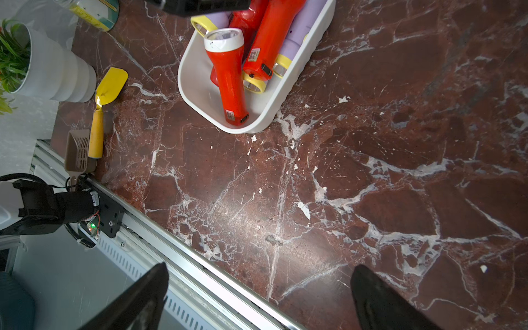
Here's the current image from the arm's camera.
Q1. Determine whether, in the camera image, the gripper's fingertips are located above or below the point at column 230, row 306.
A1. Above

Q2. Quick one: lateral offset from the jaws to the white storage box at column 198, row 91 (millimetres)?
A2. 101 mm to the left

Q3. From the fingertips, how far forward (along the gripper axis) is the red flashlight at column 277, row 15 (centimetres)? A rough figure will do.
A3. 21 cm

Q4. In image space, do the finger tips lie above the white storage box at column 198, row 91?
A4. No

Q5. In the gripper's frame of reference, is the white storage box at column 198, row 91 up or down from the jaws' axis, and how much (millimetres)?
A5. 53 mm up

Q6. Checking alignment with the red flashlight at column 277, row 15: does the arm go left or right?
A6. Right

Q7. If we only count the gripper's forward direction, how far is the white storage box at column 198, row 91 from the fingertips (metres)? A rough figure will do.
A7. 0.27 m

